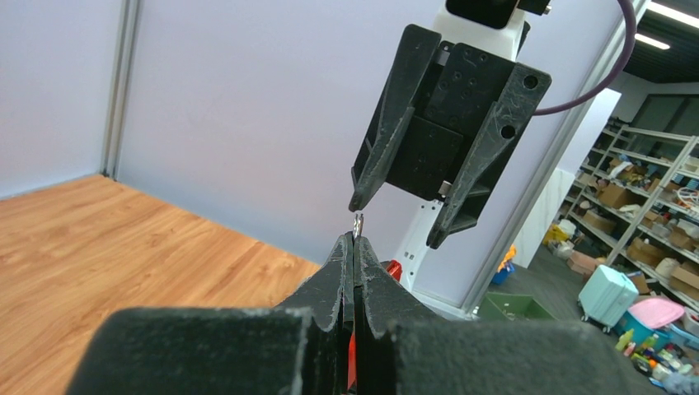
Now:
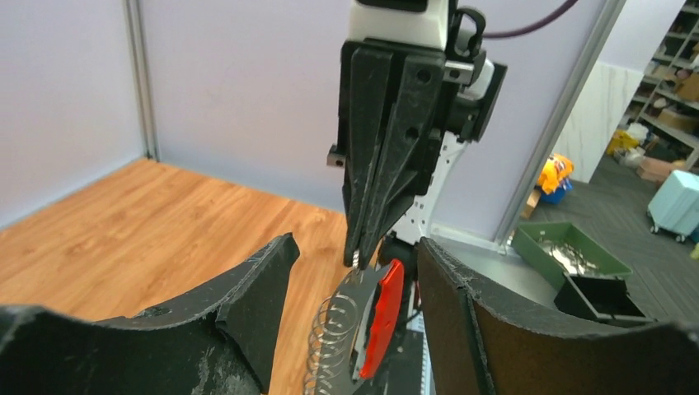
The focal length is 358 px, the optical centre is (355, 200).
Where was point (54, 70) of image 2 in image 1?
[26, 61]
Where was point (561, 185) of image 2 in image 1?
[505, 267]
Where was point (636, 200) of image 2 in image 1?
[568, 289]
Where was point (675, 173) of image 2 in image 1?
[601, 267]
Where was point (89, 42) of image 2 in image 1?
[74, 43]
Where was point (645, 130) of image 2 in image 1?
[573, 227]
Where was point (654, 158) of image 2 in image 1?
[581, 252]
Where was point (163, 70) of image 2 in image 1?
[146, 88]
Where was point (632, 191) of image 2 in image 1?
[564, 280]
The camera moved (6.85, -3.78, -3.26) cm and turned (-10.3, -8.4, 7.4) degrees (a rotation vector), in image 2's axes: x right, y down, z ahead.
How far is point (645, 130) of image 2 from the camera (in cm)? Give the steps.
Same point in image 1: (573, 227)
Lens distortion: small
Corrected for the turn = (573, 227) rotated by (10.3, 8.4, -7.4) degrees = (653, 126)
Disparity in x = 653 - 645 = 8 px, too small to triangulate
Depth ≈ 451.0 cm
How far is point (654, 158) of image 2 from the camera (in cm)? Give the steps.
Same point in image 1: (581, 252)
Lens distortion: small
Corrected for the turn = (581, 252) rotated by (10.3, 8.4, -7.4) degrees = (663, 153)
Disparity in x = 663 - 654 = 9 px, too small to triangulate
Depth ≈ 406.4 cm
